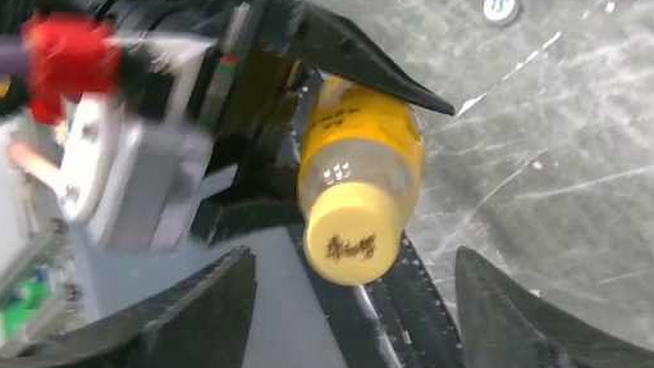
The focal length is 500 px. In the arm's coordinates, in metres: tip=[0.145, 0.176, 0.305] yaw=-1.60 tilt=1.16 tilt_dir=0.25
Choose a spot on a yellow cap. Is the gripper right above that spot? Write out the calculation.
Yellow cap: pixel (353, 227)
Going straight down, the gripper lands at: (369, 257)
Offset right in the picture ≈ -0.002 m
Offset up in the picture ≈ 0.009 m
Picture right, in the arm's axes = (cos(yaw), sin(yaw)) = (cos(-1.60), sin(-1.60)) = (-0.029, -1.000)
Picture up, in the arm's axes = (-sin(yaw), cos(yaw)) = (1.000, -0.029)
Move = offset right × picture right + offset up × picture up = -0.002 × (-0.029, -1.000) + 0.009 × (1.000, -0.029) = (0.009, 0.002) m
Target = tip + move = (0.145, 0.176) + (0.009, 0.002) = (0.154, 0.178) m
Distance to move = √(0.009² + 0.002²) = 0.009 m
Lined up (within 0.02 m)? 0.009 < 0.02, so yes
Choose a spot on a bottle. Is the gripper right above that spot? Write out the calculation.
Bottle: pixel (361, 148)
Going straight down, the gripper lands at: (369, 257)
Offset right in the picture ≈ -0.015 m
Offset up in the picture ≈ 0.043 m
Picture right, in the arm's axes = (cos(yaw), sin(yaw)) = (cos(-1.60), sin(-1.60)) = (-0.029, -1.000)
Picture up, in the arm's axes = (-sin(yaw), cos(yaw)) = (1.000, -0.029)
Move = offset right × picture right + offset up × picture up = -0.015 × (-0.029, -1.000) + 0.043 × (1.000, -0.029) = (0.043, 0.014) m
Target = tip + move = (0.145, 0.176) + (0.043, 0.014) = (0.188, 0.190) m
Distance to move = √(0.043² + 0.014²) = 0.045 m
Lined up (within 0.02 m)? 0.045 ≥ 0.02, so no
